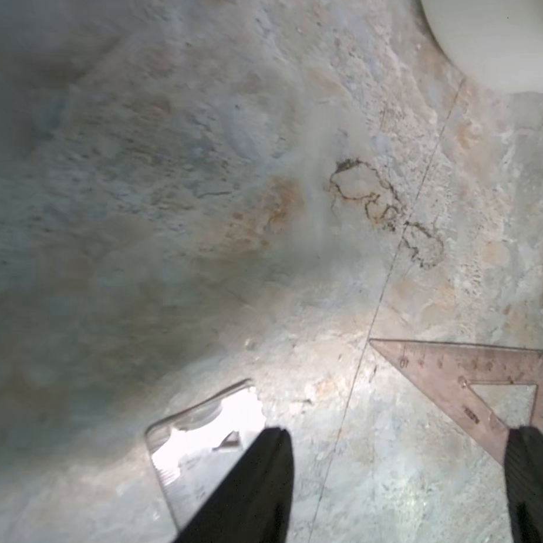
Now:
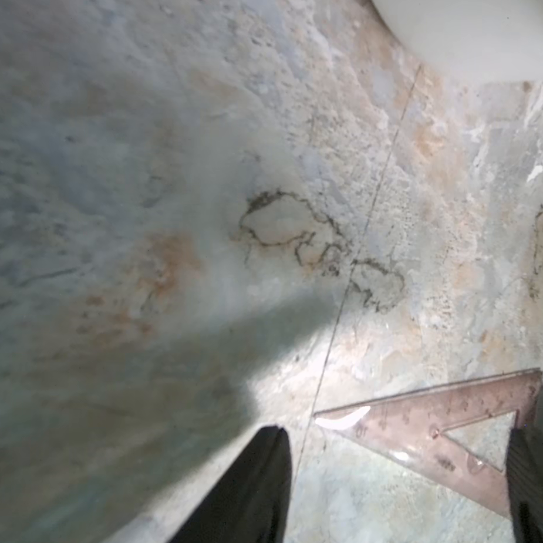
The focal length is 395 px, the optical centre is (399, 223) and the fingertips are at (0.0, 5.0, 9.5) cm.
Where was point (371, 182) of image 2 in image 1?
[422, 163]
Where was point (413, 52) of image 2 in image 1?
[458, 68]
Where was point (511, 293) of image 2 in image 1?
[532, 276]
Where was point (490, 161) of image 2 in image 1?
[516, 160]
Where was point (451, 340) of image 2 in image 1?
[480, 306]
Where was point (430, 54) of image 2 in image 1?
[469, 69]
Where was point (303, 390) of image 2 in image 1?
[363, 317]
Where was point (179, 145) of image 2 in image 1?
[298, 118]
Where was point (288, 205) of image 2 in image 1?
[363, 171]
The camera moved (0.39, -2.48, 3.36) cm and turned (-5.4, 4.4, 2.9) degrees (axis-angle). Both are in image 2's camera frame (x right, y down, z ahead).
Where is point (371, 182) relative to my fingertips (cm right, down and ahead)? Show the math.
Match in image 1: (422, 163)
Lens distortion: small
Corrected for the turn = (422, 163) rotated by (5.4, -4.4, -2.9) degrees = (388, 124)
Parallax in y = 124 - 182 = -58 px
Pixels from centre = 124 - 223 = -99 px
Depth = (focal length * move down - pixels from centre * move ahead) / parallax = (395 * (-2.48) - (-99) * 3.36) / (-58) = (-979.6 - (-332.64)) / (-58) = -646.96 / (-58) = 11.2 cm
Right of the camera = (x - centre x) * depth / focal length = (371 - 399) * 11.2 / 395 = -0.8 cm
Down from the camera = (y - centre y) * depth / focal length = (182 - 223) * 11.2 / 395 = -1.2 cm
From the fingertips = (right, down, depth) - fingertips = (-0.8, -1.2, 11.2) - (0.0, 5.0, 9.5) = (-0.8, -6.2, 1.7) cm
Would the fingertips close on that exact spot? no
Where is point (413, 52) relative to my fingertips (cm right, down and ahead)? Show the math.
Match in image 1: (458, 68)
Lens distortion: small, but non-square pixels can throw off triangulation
Estimated depth: about 10.9 cm
Right of the camera: about 0.4 cm
Down from the camera: about -4.4 cm
From the fingertips = (right, down, depth) - fingertips = (0.4, -4.4, 10.9) - (0.0, 5.0, 9.5) = (0.4, -9.4, 1.4) cm
Would the fingertips close on that exact spot? no
